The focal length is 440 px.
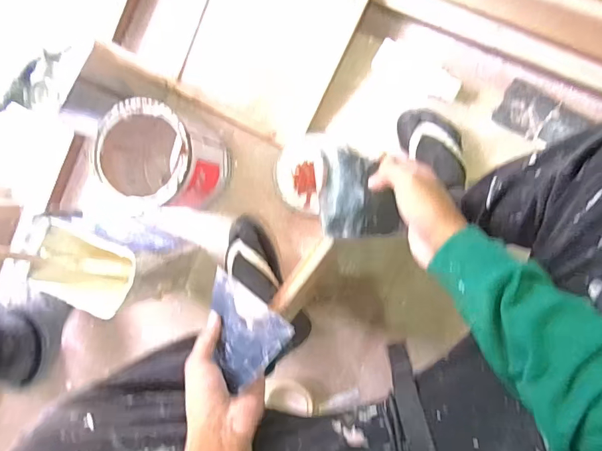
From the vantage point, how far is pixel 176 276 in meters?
0.82

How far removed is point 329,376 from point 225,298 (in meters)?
0.43

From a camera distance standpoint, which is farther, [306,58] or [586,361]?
[306,58]

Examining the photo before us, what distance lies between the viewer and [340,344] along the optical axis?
84.6cm

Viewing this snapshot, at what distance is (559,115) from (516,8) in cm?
22.0

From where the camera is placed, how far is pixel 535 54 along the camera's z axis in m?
0.71

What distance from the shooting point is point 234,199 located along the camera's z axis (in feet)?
2.85

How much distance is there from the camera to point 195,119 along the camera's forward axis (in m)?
0.87

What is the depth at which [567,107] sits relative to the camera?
0.74 m

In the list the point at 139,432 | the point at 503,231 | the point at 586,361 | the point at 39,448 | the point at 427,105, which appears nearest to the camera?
the point at 586,361

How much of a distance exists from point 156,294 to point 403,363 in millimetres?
454

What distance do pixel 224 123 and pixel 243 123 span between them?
0.146ft

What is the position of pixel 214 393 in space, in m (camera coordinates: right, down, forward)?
(-0.084, 0.164, 0.430)

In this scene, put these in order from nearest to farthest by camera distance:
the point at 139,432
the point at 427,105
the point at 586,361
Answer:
the point at 586,361
the point at 139,432
the point at 427,105

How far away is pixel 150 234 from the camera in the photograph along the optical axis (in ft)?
2.57

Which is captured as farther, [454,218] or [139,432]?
[139,432]

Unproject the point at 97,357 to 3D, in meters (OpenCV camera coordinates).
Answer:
(-0.414, 0.268, 0.907)

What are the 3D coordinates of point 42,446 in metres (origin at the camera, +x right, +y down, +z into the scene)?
(-0.226, 0.193, 0.391)

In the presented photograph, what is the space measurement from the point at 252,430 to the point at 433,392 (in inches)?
7.20

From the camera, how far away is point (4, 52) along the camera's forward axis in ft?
4.03

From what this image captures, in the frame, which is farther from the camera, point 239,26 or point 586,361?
point 239,26

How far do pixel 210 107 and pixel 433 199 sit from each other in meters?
0.57

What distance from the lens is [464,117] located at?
2.479 feet
